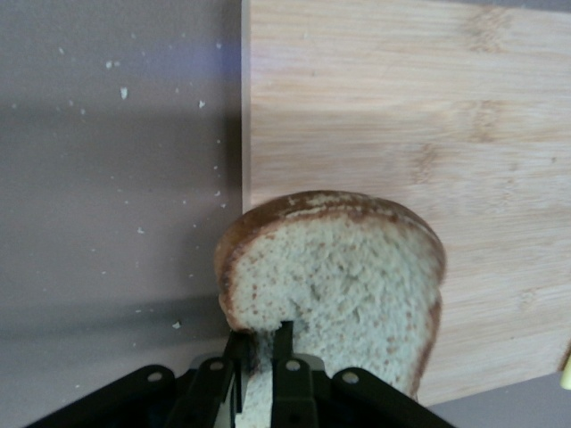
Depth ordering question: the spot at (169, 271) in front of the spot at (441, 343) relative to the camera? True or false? true
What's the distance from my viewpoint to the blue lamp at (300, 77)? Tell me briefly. This photo doesn't show any blue lamp.
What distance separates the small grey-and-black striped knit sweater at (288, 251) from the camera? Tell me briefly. No small grey-and-black striped knit sweater in view, so I can't say.
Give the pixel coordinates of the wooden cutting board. (401, 107)
